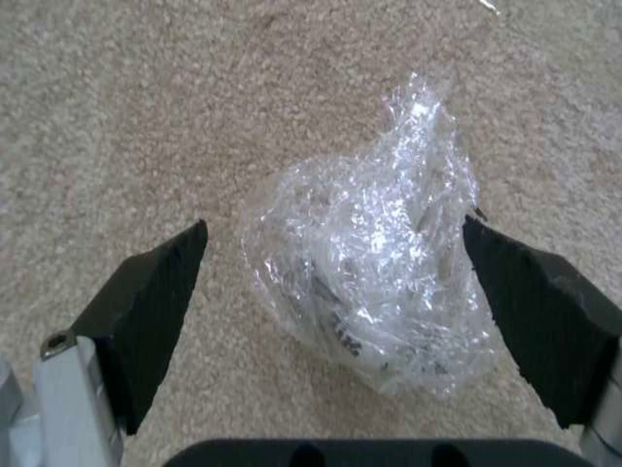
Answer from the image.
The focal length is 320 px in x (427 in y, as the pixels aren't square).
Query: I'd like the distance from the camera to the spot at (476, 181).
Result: 6.4 in.
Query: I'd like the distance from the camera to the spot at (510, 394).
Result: 6.4 in.
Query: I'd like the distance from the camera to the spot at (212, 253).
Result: 5.7 in.
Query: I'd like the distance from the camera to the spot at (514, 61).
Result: 6.7 in.
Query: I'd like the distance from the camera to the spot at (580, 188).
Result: 6.8 in.
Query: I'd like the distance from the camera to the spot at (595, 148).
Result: 6.9 in.
